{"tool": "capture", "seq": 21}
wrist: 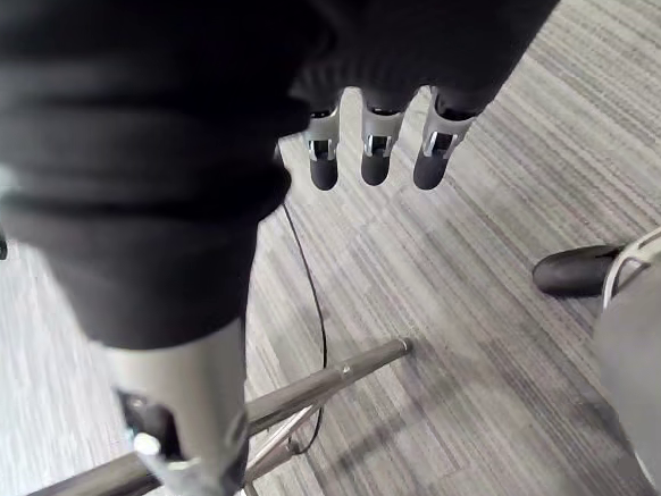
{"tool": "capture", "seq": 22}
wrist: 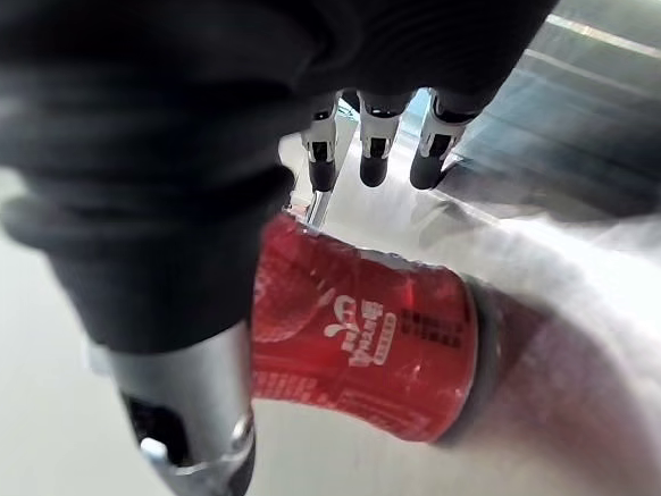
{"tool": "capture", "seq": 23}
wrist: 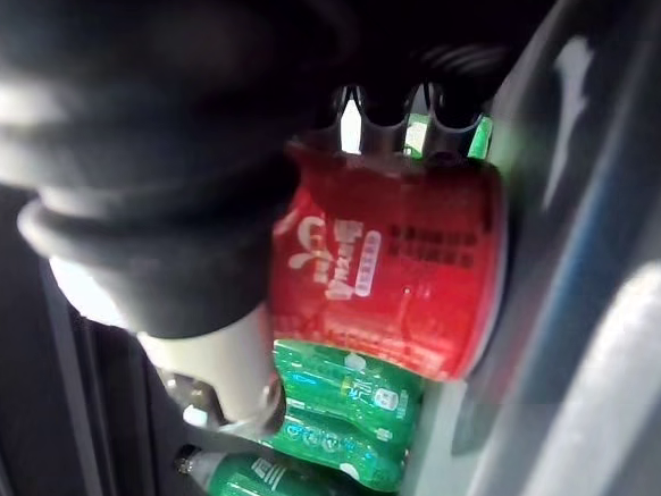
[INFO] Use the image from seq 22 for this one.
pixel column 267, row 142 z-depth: 0.057 m.
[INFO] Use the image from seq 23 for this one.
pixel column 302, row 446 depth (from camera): 0.262 m.
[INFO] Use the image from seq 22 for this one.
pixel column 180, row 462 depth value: 0.072 m.
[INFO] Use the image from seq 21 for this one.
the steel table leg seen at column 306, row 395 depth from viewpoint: 0.437 m.
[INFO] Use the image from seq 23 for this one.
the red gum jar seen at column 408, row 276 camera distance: 0.087 m.
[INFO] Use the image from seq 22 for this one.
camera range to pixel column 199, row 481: 0.075 m.
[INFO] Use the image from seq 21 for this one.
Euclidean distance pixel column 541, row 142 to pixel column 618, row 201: 0.137 m.
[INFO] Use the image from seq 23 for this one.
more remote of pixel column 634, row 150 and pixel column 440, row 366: Pixel column 440, row 366.
